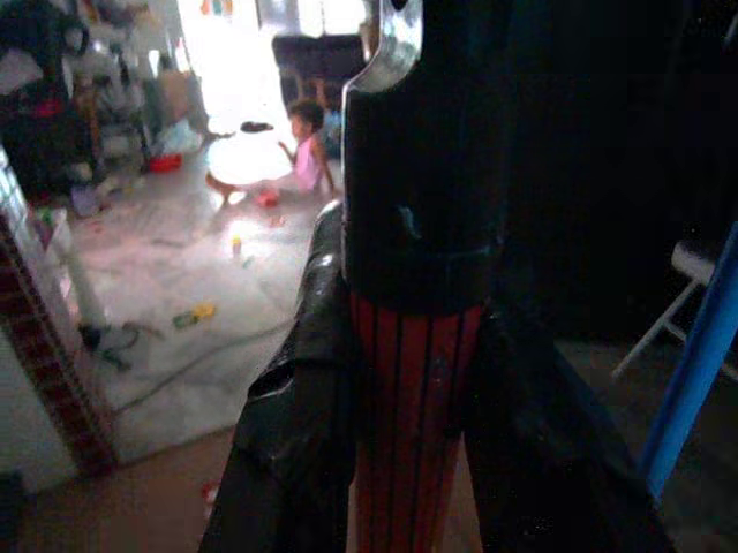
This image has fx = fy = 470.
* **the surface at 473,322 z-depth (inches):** 2.7
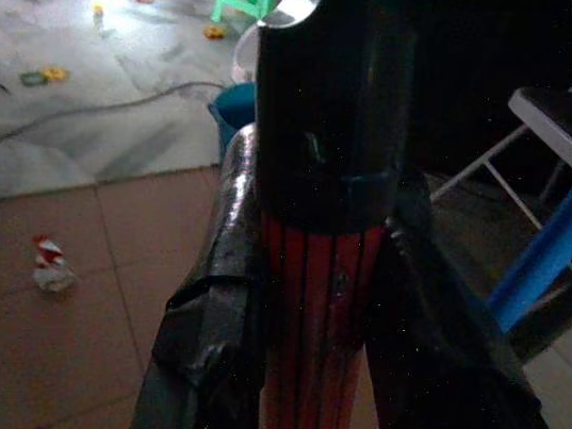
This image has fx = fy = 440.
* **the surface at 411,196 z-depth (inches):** 3.1
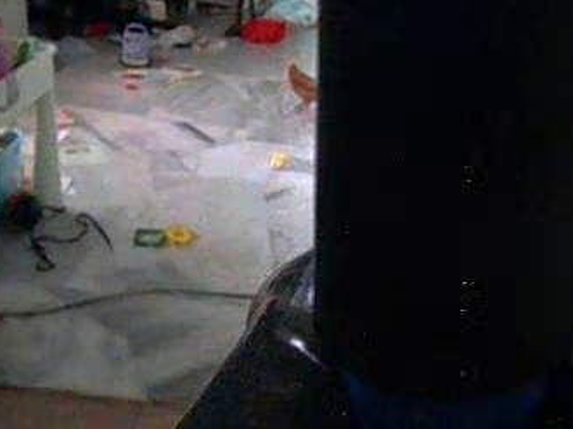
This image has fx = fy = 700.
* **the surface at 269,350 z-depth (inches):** 2.7
